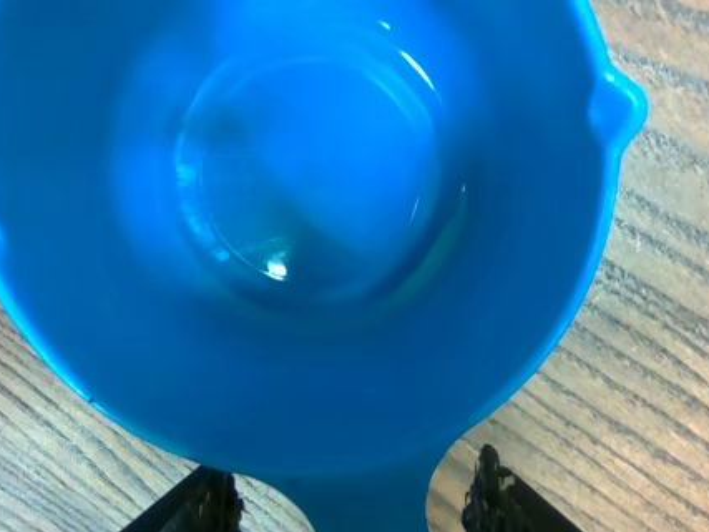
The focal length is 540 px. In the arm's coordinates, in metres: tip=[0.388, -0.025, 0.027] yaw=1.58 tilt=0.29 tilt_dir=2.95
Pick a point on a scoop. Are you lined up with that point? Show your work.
Scoop: at (283, 215)
Spot straight below the gripper: (357, 491)
Error right in the image ≈ -0.015 m
Error up in the image ≈ 0.047 m
Image right, in the arm's axes = (cos(yaw), sin(yaw)) = (cos(1.58), sin(1.58)) = (-0.009, 1.000)
Image up, in the arm's axes = (-sin(yaw), cos(yaw)) = (-1.000, -0.009)
Move = error right × image right + error up × image up = -0.015 × (-0.009, 1.000) + 0.047 × (-1.000, -0.009) = (-0.047, -0.015) m
Goal = tip + move = (0.388, -0.025) + (-0.047, -0.015) = (0.341, -0.040) m
Distance to move = √((-0.047)² + (-0.015)²) = 0.049 m
Lined up (within 0.02 m)? 0.049 ≥ 0.02, so no
